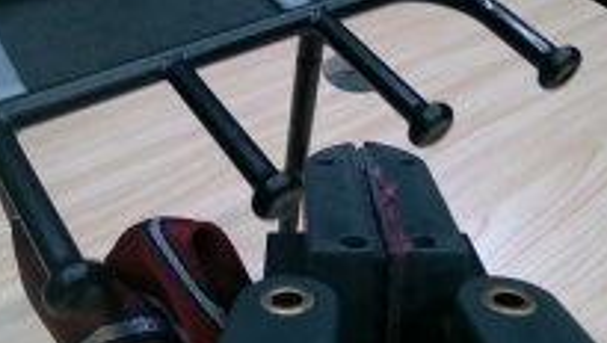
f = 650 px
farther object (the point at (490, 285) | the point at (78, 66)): the point at (78, 66)
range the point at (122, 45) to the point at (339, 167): 1501 millimetres
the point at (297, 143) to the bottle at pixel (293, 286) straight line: not found
